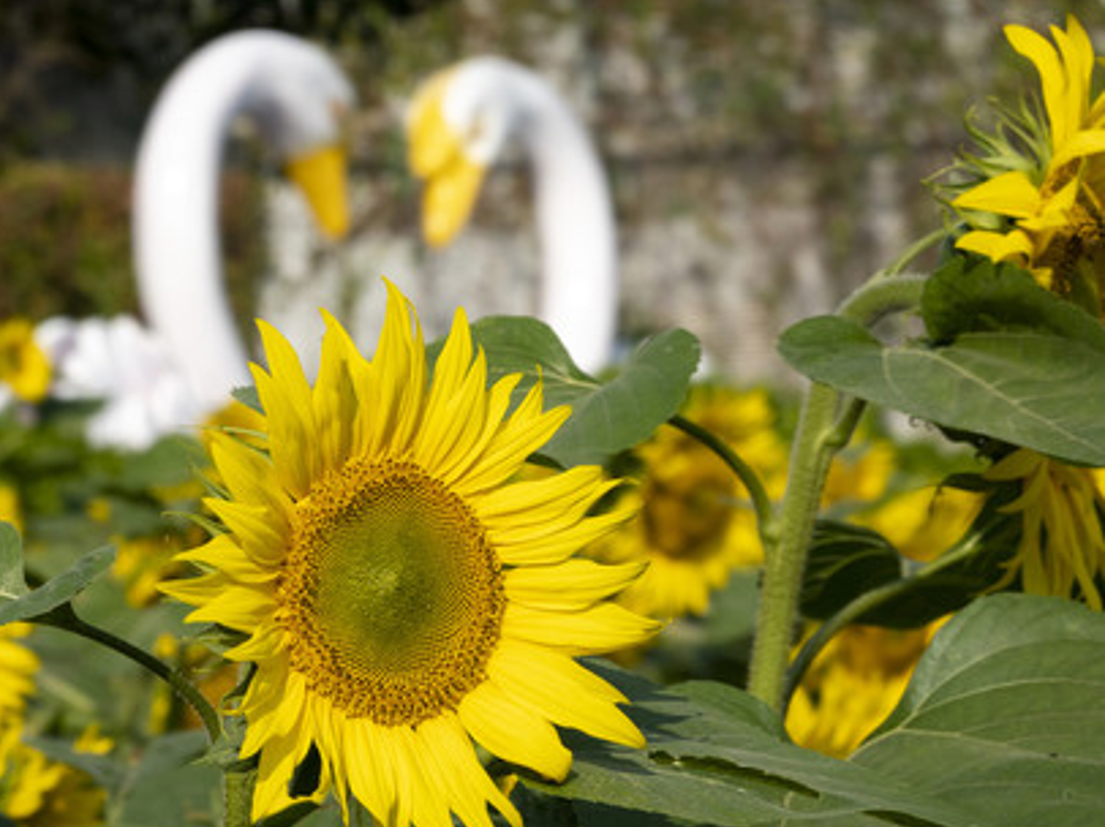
### What is the distance between the camera and the green leaf located at (x=747, y=771)? Round it.
The green leaf located at (x=747, y=771) sits about 83 cm away.

### the sunflower center disc located at (x=390, y=594) broader than 3.5 cm
Yes.

### Roughly how far is the green leaf located at (x=747, y=771) from the sunflower stem located at (x=809, y=491) in the actual scene? Round it.
Around 24 cm, point to point.

### Identify whichever of the sunflower located at (x=409, y=583) and the sunflower stem located at (x=809, y=491) lies farther from the camera.
It would be the sunflower stem.

